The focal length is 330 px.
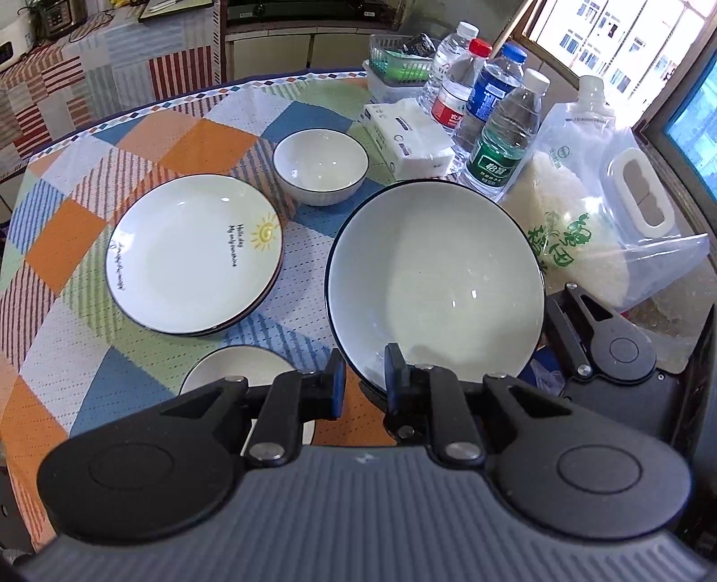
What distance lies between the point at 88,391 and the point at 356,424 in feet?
0.992

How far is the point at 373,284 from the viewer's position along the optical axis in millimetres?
163

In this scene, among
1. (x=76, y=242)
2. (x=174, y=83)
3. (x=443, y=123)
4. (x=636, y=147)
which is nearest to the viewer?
(x=636, y=147)

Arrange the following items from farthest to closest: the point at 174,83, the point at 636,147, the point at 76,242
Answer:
the point at 174,83
the point at 76,242
the point at 636,147

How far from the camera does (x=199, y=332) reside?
0.275 meters

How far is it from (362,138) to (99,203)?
0.429 m

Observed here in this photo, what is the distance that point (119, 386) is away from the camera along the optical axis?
27.4cm

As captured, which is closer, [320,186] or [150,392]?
[150,392]

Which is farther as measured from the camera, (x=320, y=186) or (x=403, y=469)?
(x=320, y=186)

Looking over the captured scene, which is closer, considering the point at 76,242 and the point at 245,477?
the point at 245,477

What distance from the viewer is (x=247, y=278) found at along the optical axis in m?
0.333

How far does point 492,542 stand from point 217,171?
494mm

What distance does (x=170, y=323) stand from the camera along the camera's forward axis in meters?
0.288

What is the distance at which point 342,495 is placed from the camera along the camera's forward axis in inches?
1.92

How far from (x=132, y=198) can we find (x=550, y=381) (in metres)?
0.577

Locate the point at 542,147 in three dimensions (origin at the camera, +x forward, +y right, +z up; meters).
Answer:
(0.333, 0.211, 0.151)

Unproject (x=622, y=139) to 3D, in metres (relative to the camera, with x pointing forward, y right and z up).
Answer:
(0.254, 0.278, 0.146)

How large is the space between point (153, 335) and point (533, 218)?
438 mm

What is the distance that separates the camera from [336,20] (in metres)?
1.111

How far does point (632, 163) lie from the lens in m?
0.259

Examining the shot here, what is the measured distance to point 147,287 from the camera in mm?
308

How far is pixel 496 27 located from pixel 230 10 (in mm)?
969

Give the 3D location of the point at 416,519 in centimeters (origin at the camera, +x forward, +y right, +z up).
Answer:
(4.3, 0.9, -3.9)
